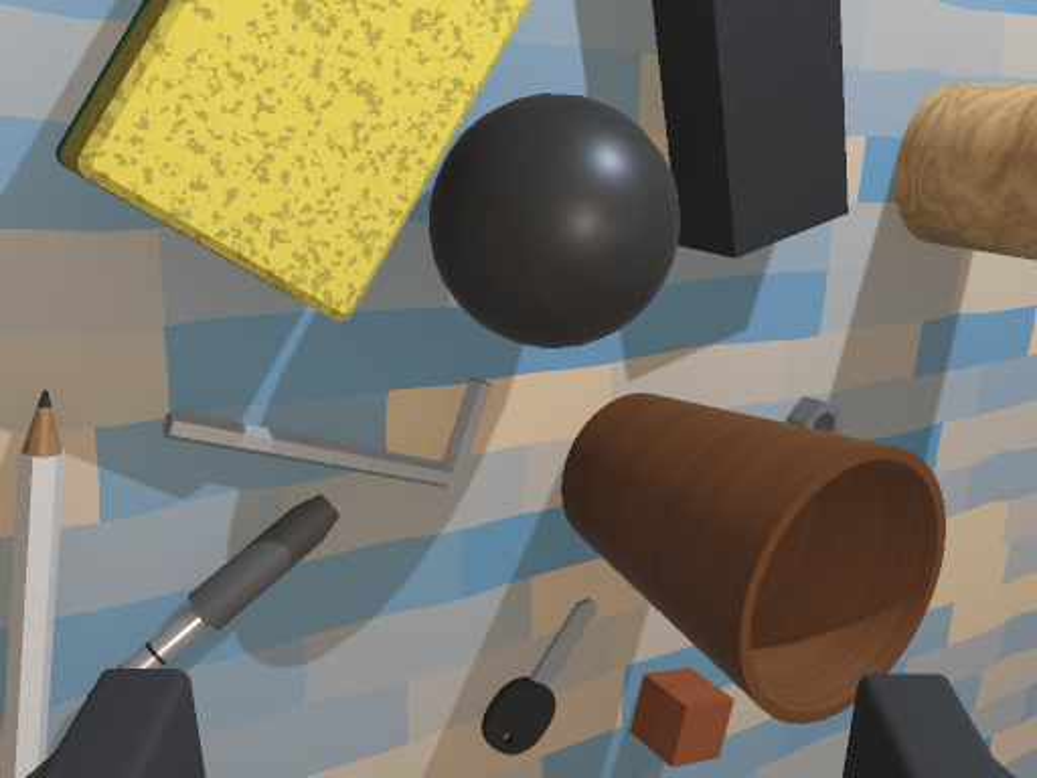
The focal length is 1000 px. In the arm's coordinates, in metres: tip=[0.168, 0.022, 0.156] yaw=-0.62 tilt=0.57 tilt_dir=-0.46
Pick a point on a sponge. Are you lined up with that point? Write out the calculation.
Sponge: pixel (286, 126)
Where the gripper would land: (189, 396)
Error right in the image ≈ 0.017 m
Error up in the image ≈ 0.059 m
Image right, in the arm's axes = (cos(yaw), sin(yaw)) = (cos(-0.62), sin(-0.62)) = (0.814, -0.581)
Image up, in the arm's axes = (-sin(yaw), cos(yaw)) = (0.581, 0.814)
Move = error right · image right + error up · image up = 0.017 · (0.814, -0.581) + 0.059 · (0.581, 0.814) = (0.048, 0.038) m
New position = tip + move = (0.168, 0.022) + (0.048, 0.038) = (0.216, 0.060) m
Length of the move = √(0.048² + 0.038²) = 0.061 m
Lined up (within 0.02 m)? 0.061 ≥ 0.02, so no
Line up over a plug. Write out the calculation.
Plug: pixel (242, 580)
Where the gripper would land: (189, 396)
Error right in the image ≈ 0.005 m
Error up in the image ≈ -0.043 m
Image right, in the arm's axes = (cos(yaw), sin(yaw)) = (cos(-0.62), sin(-0.62)) = (0.814, -0.581)
Image up, in the arm's axes = (-sin(yaw), cos(yaw)) = (0.581, 0.814)
Move = error right · image right + error up · image up = 0.005 · (0.814, -0.581) + (-0.043) · (0.581, 0.814) = (-0.021, -0.038) m
New position = tip + move = (0.168, 0.022) + (-0.021, -0.038) = (0.147, -0.016) m
Length of the move = √((-0.021)² + (-0.038)²) = 0.043 m
Lined up before the move (within 0.02 m)? 0.043 ≥ 0.02, so no
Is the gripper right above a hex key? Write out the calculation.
Hex key: pixel (339, 450)
Where the gripper would land: (189, 396)
Error right in the image ≈ 0.032 m
Error up in the image ≈ -0.018 m
Image right, in the arm's axes = (cos(yaw), sin(yaw)) = (cos(-0.62), sin(-0.62)) = (0.814, -0.581)
Image up, in the arm's axes = (-sin(yaw), cos(yaw)) = (0.581, 0.814)
Move = error right · image right + error up · image up = 0.032 · (0.814, -0.581) + (-0.018) · (0.581, 0.814) = (0.016, -0.033) m
New position = tip + move = (0.168, 0.022) + (0.016, -0.033) = (0.184, -0.011) m
Length of the move = √(0.016² + (-0.033)²) = 0.037 m
Lined up (within 0.02 m)? 0.037 ≥ 0.02, so no
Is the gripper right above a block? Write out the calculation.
Block: pixel (752, 118)
Where the gripper would land: (189, 396)
Error right in the image ≈ 0.142 m
Error up in the image ≈ 0.057 m
Image right, in the arm's axes = (cos(yaw), sin(yaw)) = (cos(-0.62), sin(-0.62)) = (0.814, -0.581)
Image up, in the arm's axes = (-sin(yaw), cos(yaw)) = (0.581, 0.814)
Move = error right · image right + error up · image up = 0.142 · (0.814, -0.581) + 0.057 · (0.581, 0.814) = (0.149, -0.036) m
New position = tip + move = (0.168, 0.022) + (0.149, -0.036) = (0.317, -0.014) m
Length of the move = √(0.149² + (-0.036)²) = 0.153 m
Lined up (within 0.02 m)? 0.153 ≥ 0.02, so no
